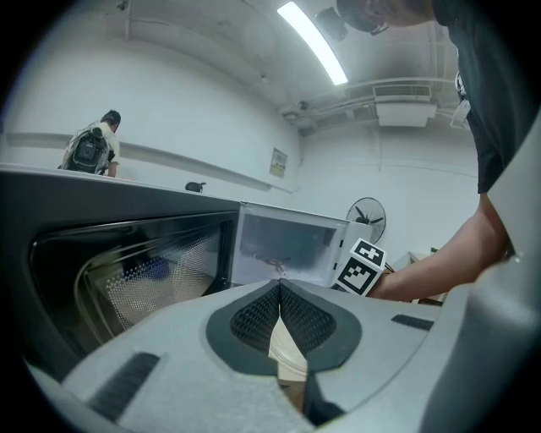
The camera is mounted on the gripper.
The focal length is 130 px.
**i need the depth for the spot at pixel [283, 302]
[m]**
0.09

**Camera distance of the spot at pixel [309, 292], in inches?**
3

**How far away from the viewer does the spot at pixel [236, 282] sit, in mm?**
341

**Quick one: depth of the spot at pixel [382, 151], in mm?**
1721

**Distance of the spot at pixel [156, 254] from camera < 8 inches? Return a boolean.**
true

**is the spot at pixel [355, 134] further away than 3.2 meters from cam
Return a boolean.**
false

